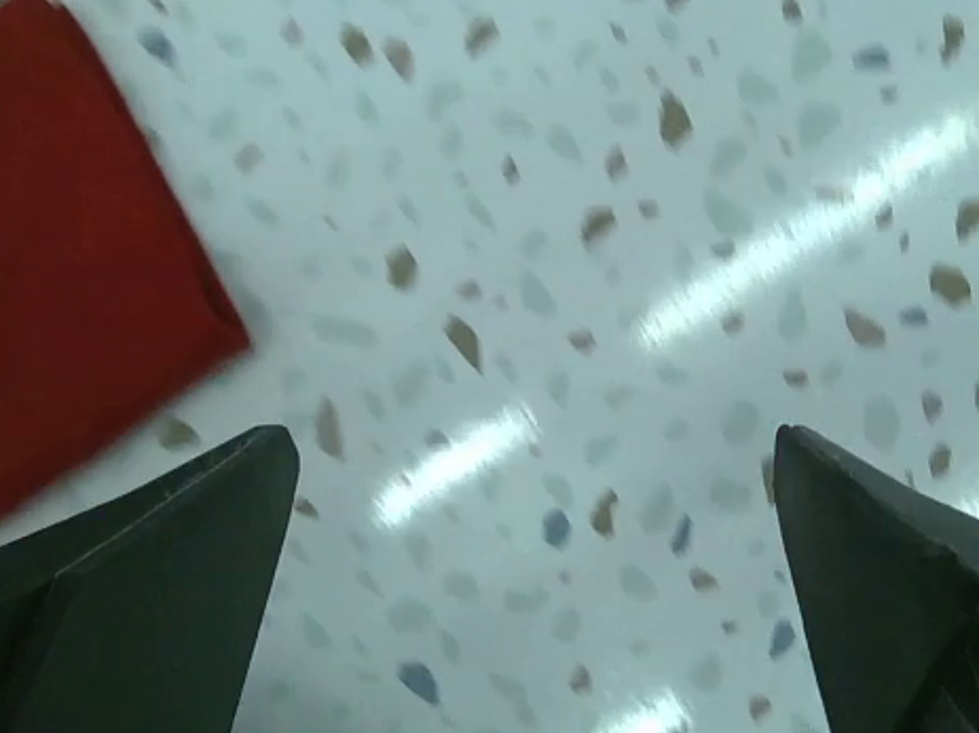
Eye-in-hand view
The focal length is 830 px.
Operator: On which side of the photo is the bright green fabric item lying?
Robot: It's on the left, but it's red, not green
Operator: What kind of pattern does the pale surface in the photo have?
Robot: Speckled, like terrazzo
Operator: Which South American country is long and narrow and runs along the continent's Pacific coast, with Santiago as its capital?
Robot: Chile
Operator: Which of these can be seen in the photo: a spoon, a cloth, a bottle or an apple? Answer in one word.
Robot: Cloth
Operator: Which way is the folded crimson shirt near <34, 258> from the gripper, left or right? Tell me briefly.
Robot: The folded crimson shirt near <34, 258>? left.
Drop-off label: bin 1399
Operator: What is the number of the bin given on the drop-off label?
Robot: 1399
